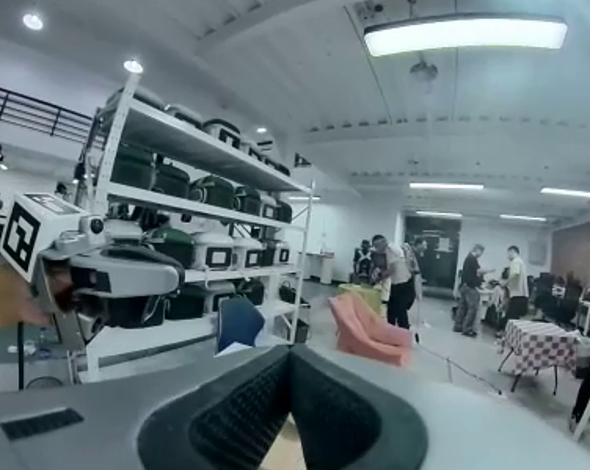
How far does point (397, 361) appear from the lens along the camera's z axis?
5.122 ft

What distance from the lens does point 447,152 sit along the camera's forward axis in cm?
318.2

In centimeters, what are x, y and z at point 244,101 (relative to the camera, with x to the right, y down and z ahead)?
(-54.7, -144.2, 229.4)

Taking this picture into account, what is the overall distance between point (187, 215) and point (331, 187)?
15.019 feet

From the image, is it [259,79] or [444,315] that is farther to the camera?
[444,315]

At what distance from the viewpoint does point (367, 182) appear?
4.857 m

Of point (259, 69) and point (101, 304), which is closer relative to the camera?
point (101, 304)

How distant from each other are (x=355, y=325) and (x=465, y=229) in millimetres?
4823

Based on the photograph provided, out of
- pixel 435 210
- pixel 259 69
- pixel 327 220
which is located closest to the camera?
pixel 259 69

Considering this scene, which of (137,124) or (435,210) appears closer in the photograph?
(137,124)

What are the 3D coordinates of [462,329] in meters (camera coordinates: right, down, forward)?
(3.057, 1.753, 3.652)

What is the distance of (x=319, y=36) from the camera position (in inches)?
61.58

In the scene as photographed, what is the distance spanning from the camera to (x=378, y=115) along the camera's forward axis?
260.4 centimetres

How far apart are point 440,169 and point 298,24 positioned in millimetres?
3653

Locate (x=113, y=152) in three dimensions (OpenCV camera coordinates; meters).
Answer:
(-0.835, -0.376, 0.893)

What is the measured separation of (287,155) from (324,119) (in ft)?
2.322

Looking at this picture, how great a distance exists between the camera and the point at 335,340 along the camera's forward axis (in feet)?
10.429

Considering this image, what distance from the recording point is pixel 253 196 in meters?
1.992

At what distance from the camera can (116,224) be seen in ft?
3.679

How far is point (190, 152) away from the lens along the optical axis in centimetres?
160.9

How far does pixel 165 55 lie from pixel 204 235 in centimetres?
167.1

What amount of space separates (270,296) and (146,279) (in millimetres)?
2720

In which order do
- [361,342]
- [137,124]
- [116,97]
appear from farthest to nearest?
[361,342], [137,124], [116,97]
